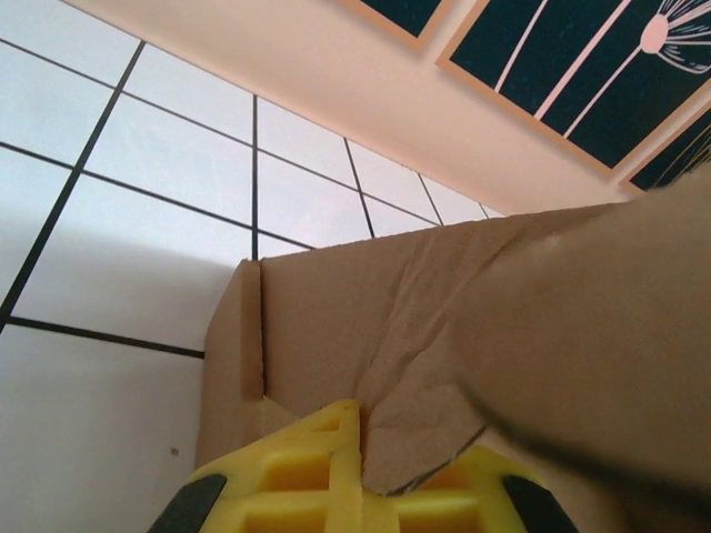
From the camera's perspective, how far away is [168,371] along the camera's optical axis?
18.1cm

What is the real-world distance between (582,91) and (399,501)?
578 mm

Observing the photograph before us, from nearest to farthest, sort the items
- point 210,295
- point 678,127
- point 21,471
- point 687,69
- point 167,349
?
1. point 21,471
2. point 167,349
3. point 210,295
4. point 687,69
5. point 678,127

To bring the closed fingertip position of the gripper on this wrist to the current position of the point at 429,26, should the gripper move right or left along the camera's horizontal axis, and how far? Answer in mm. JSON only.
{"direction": "right", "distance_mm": 74}

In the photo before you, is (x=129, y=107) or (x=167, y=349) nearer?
(x=167, y=349)

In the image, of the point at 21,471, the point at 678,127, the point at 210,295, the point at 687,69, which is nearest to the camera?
the point at 21,471

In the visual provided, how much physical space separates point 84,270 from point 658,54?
609mm

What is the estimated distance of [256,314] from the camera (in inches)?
6.40

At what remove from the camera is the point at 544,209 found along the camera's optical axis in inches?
24.90

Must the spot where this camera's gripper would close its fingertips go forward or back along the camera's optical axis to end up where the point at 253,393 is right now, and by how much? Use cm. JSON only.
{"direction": "forward", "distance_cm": 4.7}

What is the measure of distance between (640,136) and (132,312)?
640 millimetres

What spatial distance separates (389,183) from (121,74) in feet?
0.806

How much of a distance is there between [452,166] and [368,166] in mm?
157

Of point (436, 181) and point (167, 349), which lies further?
point (436, 181)

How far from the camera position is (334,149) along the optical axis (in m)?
0.425

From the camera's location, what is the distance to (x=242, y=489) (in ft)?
0.201

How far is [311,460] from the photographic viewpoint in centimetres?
7.2

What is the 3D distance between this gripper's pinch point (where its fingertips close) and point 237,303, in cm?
9.2

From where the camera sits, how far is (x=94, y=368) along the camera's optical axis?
0.545 feet

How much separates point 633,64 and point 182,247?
0.540m

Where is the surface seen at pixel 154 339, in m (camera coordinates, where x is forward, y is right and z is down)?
(0.188, -0.085, 0.030)

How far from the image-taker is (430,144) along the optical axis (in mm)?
524

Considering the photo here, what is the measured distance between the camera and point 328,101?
1.526 feet

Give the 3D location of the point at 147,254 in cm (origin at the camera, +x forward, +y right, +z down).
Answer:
(21.7, -10.2, -0.7)

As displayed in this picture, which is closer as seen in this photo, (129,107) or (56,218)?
(56,218)

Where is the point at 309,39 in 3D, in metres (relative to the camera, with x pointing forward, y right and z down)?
(0.423, -0.043, -0.223)

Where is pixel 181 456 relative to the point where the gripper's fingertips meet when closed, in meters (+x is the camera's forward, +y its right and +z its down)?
(0.068, -0.065, 0.035)
